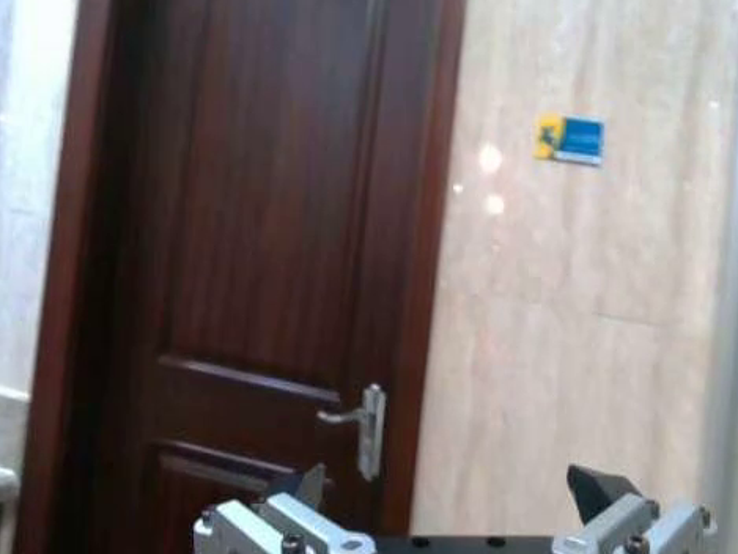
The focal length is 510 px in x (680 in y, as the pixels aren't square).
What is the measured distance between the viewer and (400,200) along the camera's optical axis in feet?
3.549

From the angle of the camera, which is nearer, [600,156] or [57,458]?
[600,156]

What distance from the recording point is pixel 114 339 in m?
1.201

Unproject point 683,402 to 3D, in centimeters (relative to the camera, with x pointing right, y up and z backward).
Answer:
(55.3, -16.4, -84.1)

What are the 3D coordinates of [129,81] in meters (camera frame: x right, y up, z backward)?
(-0.522, 0.323, -1.204)

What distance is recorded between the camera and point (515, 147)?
944mm

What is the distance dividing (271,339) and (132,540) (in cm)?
45.1

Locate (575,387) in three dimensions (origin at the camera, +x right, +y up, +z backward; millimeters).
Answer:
(371, -148, -883)

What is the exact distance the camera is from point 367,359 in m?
1.071

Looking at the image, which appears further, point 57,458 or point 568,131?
point 57,458

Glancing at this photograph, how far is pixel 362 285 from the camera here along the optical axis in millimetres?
1086

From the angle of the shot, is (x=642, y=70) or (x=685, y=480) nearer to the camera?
(x=685, y=480)

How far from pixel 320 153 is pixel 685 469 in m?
0.848

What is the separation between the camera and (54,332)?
43.66 inches

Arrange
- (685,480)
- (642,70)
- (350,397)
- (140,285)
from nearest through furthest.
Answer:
(685,480)
(642,70)
(350,397)
(140,285)

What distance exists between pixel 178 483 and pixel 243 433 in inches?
6.59

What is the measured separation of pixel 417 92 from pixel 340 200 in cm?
23.6

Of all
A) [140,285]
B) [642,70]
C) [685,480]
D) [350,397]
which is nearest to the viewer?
[685,480]

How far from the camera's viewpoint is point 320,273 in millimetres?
1110

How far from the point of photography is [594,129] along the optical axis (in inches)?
36.00

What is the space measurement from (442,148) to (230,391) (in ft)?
1.949

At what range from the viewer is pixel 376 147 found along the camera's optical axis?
3.619 ft

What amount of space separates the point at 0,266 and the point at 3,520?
394 mm
